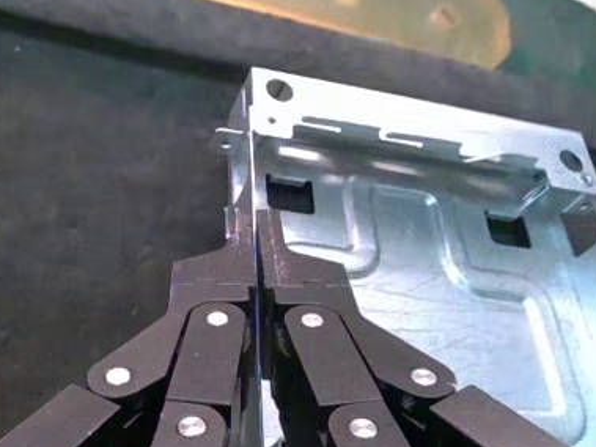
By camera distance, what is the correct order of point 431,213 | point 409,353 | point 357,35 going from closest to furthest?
1. point 409,353
2. point 431,213
3. point 357,35

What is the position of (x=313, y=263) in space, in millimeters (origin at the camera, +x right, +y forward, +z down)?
(3, 139, 8)

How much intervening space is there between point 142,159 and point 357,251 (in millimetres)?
68

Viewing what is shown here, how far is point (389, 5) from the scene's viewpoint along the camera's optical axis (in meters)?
0.258

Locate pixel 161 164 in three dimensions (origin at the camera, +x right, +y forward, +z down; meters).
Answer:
(-0.041, 0.201, -0.018)

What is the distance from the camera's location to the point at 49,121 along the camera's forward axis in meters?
0.190

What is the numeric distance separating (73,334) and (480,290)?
113 mm

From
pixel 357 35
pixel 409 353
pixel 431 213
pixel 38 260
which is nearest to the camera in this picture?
pixel 409 353

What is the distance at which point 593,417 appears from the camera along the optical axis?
0.191 m

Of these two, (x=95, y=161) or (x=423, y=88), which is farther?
(x=423, y=88)

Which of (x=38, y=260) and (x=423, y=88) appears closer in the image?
(x=38, y=260)

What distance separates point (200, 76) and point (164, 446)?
0.151 metres

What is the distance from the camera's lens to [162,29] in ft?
0.684

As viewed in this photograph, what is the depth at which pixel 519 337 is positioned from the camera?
19.8 cm

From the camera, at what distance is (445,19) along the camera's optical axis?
267 millimetres

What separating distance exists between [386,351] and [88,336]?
0.097m

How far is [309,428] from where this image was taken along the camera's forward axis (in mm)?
102

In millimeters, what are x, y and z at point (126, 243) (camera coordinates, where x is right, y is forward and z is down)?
(-49, 189, 6)

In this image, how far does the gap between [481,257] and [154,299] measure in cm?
9.4

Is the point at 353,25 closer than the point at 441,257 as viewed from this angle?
No

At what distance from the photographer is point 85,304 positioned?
0.589 ft

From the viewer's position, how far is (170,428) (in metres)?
0.087

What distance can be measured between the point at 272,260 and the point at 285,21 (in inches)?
4.59
